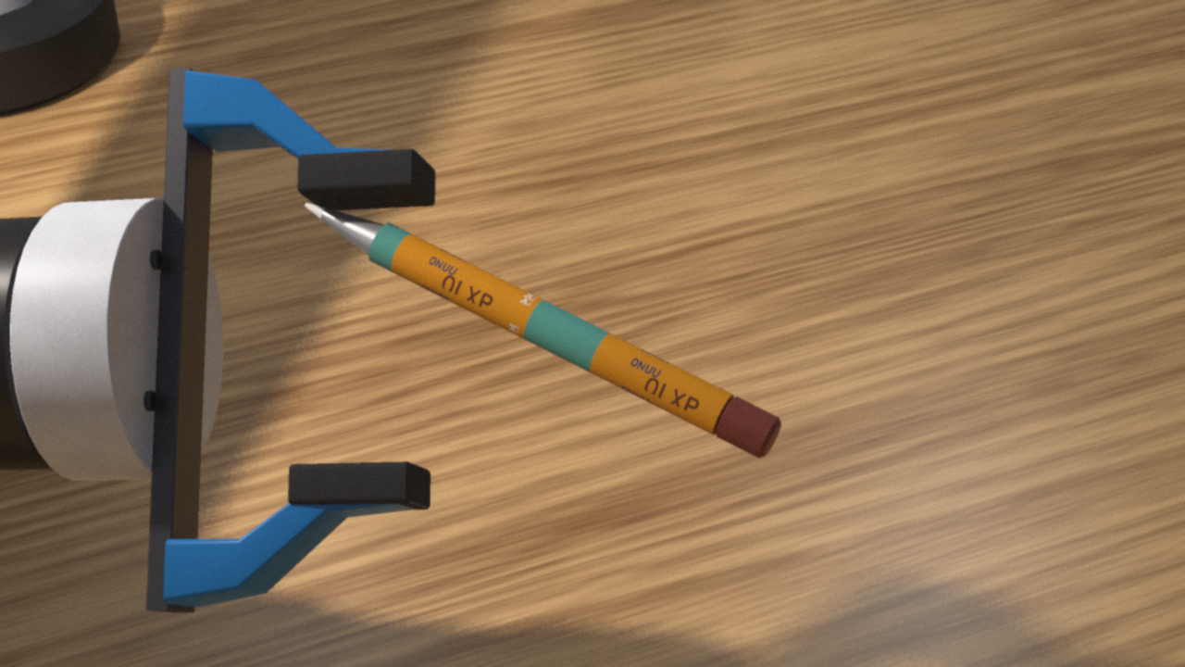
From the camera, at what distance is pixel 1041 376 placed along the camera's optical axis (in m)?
0.629

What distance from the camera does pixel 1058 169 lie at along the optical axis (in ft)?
2.413

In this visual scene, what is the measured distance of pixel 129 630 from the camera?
0.539m

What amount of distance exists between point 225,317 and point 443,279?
25.1 centimetres

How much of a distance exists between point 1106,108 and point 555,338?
0.427 meters

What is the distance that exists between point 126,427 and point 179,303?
0.035 meters

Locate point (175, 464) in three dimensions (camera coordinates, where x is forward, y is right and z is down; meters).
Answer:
(0.432, -0.098, 0.031)

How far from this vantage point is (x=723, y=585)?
1.808 ft

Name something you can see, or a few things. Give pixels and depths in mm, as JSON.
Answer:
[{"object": "pen", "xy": [560, 333], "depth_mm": 423}]

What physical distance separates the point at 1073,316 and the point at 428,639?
26.9cm

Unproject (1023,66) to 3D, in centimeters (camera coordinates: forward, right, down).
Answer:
(80.4, 18.9, -11.7)

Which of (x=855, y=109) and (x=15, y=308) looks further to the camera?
(x=855, y=109)

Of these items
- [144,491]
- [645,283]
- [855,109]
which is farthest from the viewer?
[855,109]

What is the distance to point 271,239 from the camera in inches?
27.65

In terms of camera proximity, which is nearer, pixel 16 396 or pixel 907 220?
pixel 16 396

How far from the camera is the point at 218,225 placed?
0.710 meters

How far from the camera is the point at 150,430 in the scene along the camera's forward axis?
0.433 meters

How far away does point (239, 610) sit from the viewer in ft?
1.788
